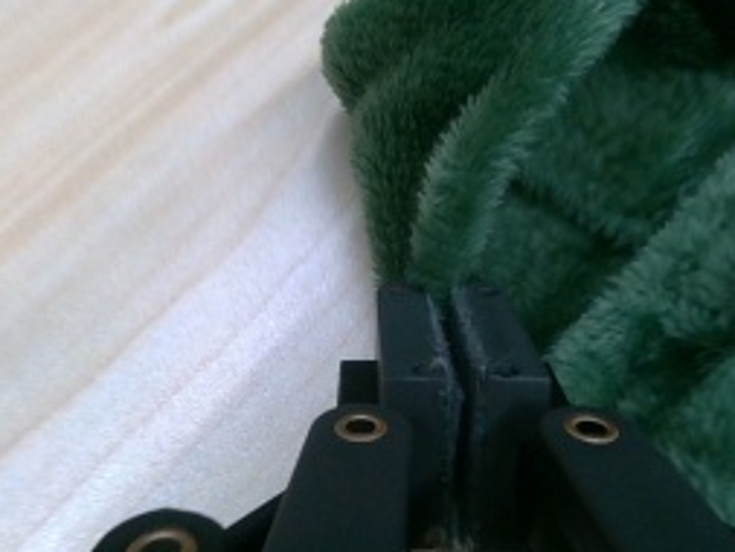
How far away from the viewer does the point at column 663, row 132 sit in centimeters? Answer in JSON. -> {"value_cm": 11.1}
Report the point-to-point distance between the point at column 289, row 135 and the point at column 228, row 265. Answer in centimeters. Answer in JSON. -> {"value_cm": 3.6}
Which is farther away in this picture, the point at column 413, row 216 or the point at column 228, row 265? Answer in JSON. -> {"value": "point at column 228, row 265"}
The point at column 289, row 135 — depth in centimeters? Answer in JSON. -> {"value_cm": 15.0}
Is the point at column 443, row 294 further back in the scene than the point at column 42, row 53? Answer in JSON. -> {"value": false}
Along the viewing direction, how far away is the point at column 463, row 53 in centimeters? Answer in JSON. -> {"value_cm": 9.5}
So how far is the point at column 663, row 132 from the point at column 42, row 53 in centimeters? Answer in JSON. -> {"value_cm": 14.4}
